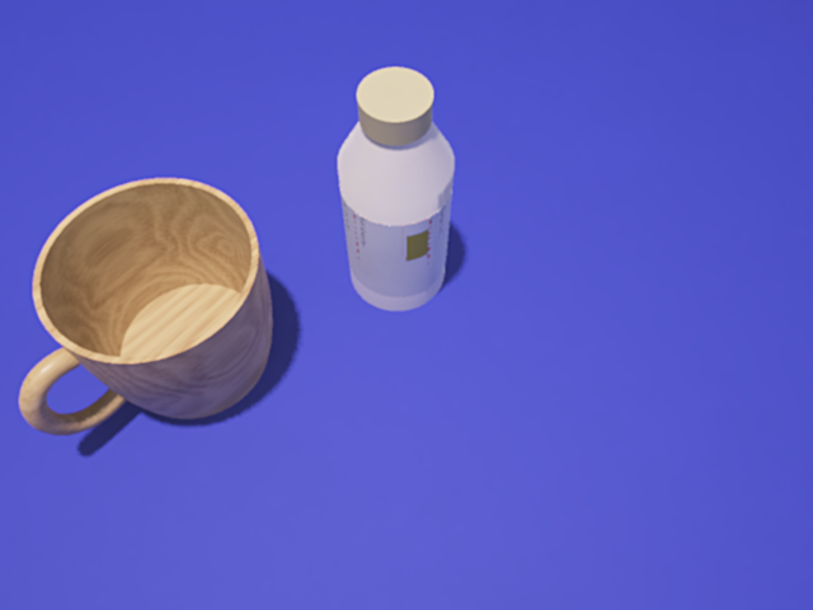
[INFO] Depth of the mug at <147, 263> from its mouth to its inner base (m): 0.074 m
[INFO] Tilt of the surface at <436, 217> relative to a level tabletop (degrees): 90 deg
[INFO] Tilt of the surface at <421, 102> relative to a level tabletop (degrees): 1 deg
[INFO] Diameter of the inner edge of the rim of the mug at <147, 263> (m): 0.086 m
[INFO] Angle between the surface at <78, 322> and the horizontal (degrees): 86 deg
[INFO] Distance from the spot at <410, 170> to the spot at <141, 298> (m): 0.164 m
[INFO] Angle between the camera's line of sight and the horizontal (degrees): 60 deg
